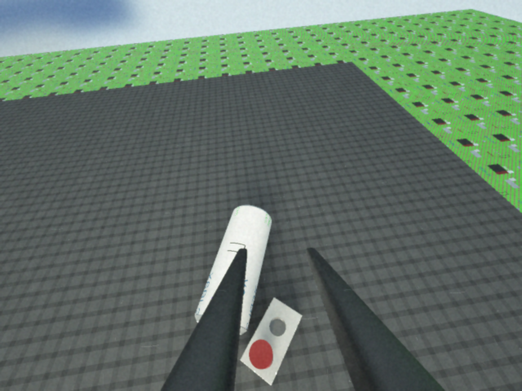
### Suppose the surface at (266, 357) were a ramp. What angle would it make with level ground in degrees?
About 0 deg

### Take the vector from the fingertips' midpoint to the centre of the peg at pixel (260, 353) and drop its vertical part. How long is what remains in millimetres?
About 49 mm

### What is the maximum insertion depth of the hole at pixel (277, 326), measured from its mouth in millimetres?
About 10 mm

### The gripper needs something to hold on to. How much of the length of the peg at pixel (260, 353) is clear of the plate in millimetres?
About 64 mm

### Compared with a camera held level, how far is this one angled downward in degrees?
About 51 deg

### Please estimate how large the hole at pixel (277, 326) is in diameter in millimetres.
About 16 mm

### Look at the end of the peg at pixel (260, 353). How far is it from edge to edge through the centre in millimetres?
About 16 mm

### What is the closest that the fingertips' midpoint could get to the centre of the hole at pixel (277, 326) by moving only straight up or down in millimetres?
About 23 mm

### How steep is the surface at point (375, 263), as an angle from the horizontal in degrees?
About 0 deg

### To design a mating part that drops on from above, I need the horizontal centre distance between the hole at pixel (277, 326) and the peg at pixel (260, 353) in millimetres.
About 27 mm

